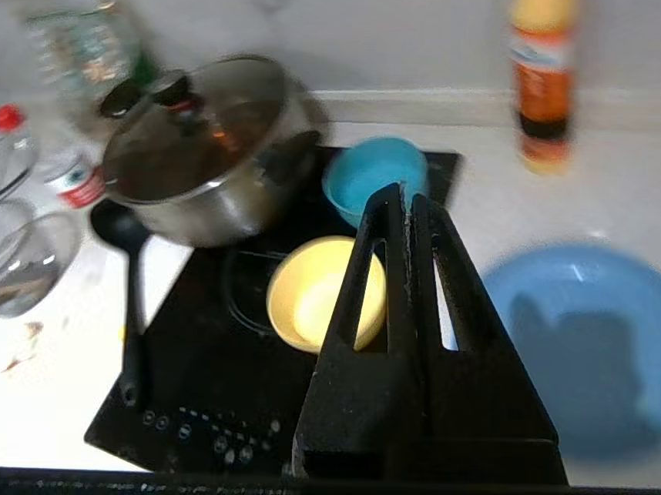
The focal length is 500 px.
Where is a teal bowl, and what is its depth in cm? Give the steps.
Position in the image: (371, 171)
Endpoints: (327, 198), (426, 154)
Span in the image = sqrt((426 - 327)^2 + (198 - 154)^2) = 108 px
Physical span: about 12.2 cm
Distance from the camera = focal length * physical span / span in the image = 500 * 12.2 / 108 = 56.5 cm
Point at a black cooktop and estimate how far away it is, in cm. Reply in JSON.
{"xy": [206, 396], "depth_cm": 51.0}
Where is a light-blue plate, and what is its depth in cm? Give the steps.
Position in the image: (594, 340)
Endpoints: (565, 242), (660, 443)
Span in the image = sqrt((660 - 565)^2 + (443 - 242)^2) = 222 px
Physical span: about 18.2 cm
Distance from the camera = focal length * physical span / span in the image = 500 * 18.2 / 222 = 41.0 cm
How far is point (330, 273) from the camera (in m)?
0.542
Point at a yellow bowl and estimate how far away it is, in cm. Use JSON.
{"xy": [314, 291], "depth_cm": 53.6}
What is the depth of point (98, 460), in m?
0.503
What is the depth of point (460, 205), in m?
0.546
